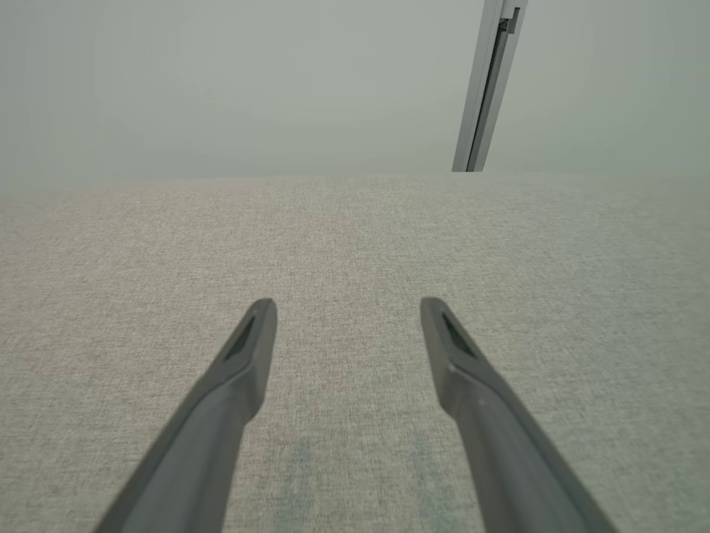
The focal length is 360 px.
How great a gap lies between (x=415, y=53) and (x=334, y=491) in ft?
1.857

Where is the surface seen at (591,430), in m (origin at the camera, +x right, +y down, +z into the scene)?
(0.101, 0.070, 0.156)

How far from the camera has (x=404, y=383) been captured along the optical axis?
17.2 cm

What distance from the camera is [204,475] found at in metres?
0.062

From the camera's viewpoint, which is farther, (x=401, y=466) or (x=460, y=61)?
(x=460, y=61)

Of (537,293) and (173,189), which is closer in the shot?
(537,293)

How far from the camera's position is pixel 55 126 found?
538mm

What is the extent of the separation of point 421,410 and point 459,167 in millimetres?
577

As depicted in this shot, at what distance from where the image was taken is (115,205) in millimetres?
322

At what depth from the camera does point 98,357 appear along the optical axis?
183 mm

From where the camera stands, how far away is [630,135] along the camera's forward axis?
0.645m

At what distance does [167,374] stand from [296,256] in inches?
4.14

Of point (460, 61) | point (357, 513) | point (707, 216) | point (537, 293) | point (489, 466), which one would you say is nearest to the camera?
point (489, 466)

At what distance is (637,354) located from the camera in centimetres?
18.5

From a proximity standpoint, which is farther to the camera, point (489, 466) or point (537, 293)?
point (537, 293)

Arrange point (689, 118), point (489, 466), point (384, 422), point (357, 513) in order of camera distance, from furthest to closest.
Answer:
1. point (689, 118)
2. point (384, 422)
3. point (357, 513)
4. point (489, 466)

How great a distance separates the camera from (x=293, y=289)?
221 mm

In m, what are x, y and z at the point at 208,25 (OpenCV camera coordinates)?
(-0.199, -0.326, 0.478)

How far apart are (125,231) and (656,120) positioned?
2.722 feet

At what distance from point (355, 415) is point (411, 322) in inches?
2.40

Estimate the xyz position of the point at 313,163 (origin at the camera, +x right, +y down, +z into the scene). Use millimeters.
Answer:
(-72, -173, 615)

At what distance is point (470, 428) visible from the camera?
0.074m

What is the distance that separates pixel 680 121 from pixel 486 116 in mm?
366
